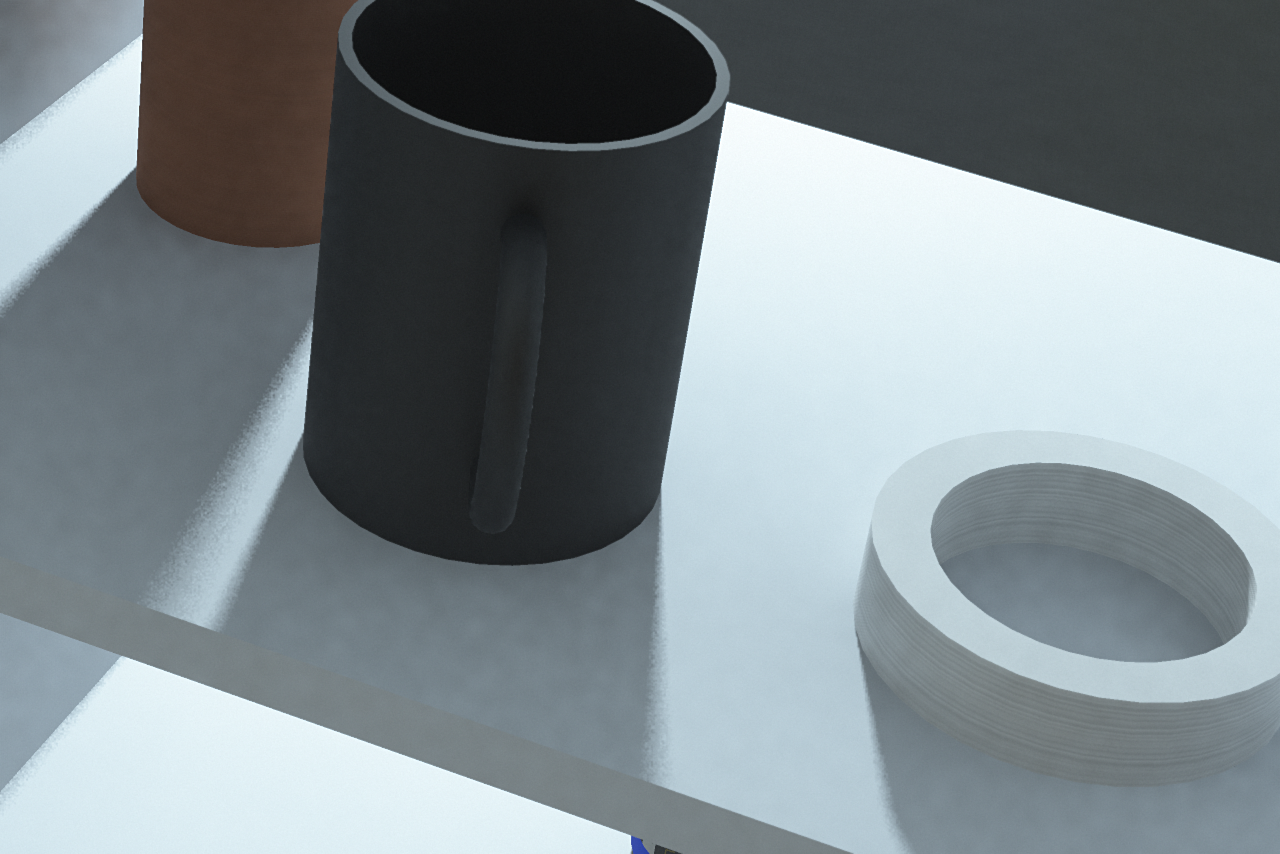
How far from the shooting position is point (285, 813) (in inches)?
37.47

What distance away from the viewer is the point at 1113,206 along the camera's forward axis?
2768 mm

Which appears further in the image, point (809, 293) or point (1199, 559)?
point (809, 293)

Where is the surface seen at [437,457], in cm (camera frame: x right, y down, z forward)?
(-4.6, 0.7, 65.8)

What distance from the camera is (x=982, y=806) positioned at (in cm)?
62.5

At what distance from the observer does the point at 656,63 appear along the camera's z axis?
0.682m

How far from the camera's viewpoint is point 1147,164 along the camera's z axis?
112.24 inches

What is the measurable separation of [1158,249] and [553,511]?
25.5 centimetres

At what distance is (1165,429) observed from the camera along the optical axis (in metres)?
0.762

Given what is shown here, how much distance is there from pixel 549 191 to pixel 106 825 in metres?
0.395

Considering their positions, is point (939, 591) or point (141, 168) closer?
point (939, 591)

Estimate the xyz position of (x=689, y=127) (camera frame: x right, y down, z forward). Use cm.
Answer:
(1.1, -6.5, 63.0)

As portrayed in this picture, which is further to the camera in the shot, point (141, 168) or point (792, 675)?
point (141, 168)

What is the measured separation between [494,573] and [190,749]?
331 millimetres

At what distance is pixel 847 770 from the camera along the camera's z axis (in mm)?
629

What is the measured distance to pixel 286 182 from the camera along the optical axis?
0.767 metres

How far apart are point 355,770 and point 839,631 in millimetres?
342
